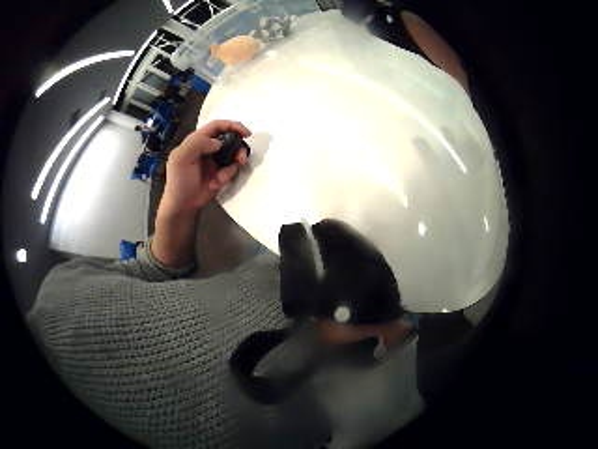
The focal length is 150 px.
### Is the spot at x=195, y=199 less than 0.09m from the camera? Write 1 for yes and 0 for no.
0

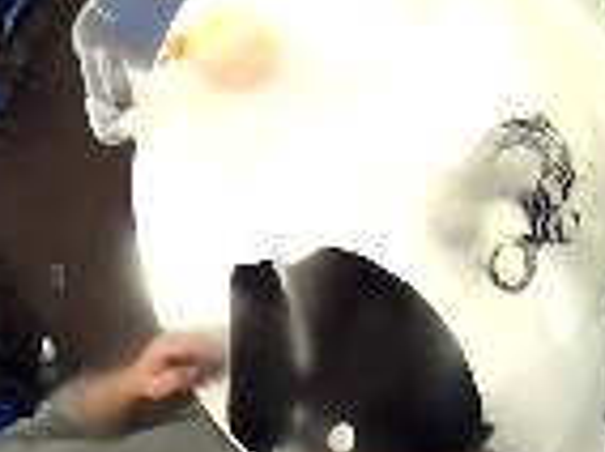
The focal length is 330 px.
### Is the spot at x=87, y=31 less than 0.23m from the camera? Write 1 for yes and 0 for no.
0

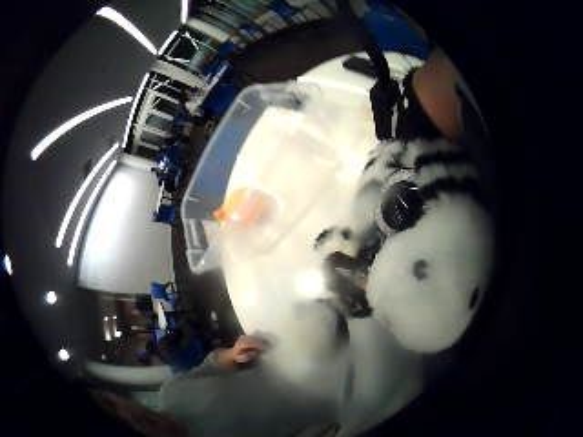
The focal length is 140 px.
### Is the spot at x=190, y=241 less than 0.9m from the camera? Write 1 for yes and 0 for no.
1

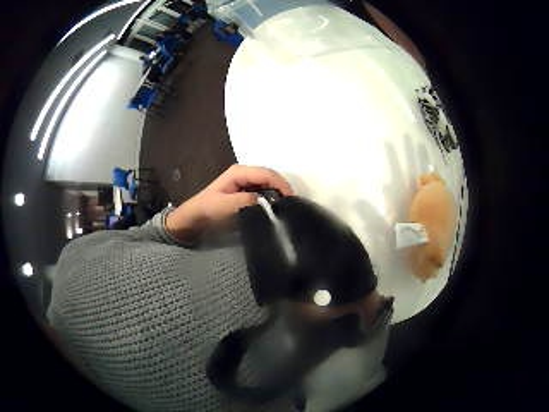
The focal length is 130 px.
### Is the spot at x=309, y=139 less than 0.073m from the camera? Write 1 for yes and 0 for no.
0

